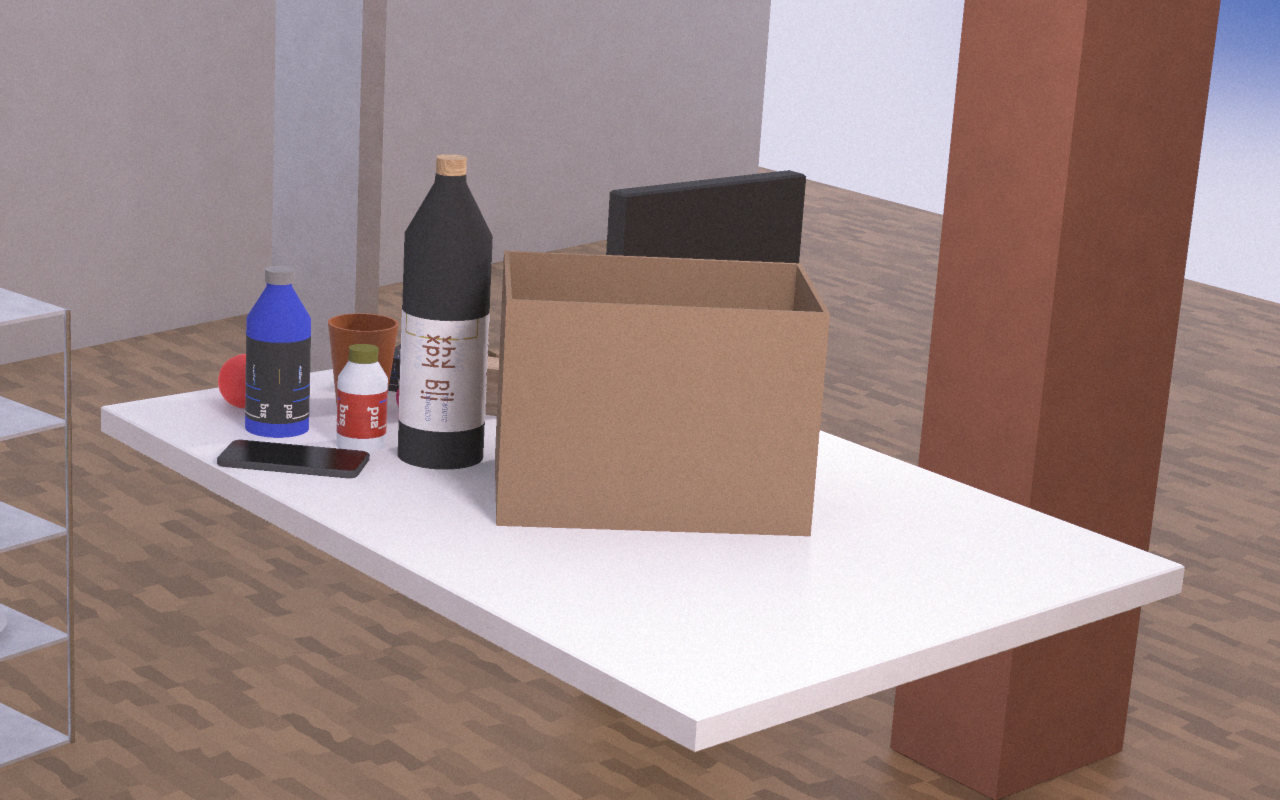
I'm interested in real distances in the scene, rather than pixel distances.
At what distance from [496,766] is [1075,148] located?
1279 millimetres

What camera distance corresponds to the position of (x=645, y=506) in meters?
2.185

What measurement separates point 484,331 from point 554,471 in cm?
21.4

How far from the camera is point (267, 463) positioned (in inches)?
90.16

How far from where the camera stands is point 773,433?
2.172 m

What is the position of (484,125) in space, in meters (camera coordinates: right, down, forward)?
(-0.444, -0.783, 6.586)

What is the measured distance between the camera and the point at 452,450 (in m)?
2.326

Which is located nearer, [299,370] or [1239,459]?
[299,370]

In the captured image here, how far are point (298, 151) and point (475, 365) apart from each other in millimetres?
2285

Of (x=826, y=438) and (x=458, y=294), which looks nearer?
(x=458, y=294)

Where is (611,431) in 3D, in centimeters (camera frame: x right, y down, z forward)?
(-2.7, 2.9, 216.1)

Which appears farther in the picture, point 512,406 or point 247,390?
point 247,390

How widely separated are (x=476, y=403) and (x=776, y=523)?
1.122ft

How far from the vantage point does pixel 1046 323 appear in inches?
131.21

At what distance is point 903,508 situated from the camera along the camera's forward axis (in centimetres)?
230.0

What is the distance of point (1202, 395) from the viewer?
5.837 m

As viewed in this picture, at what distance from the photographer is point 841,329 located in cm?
625.3

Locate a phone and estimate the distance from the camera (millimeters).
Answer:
[293, 459], 2306 millimeters
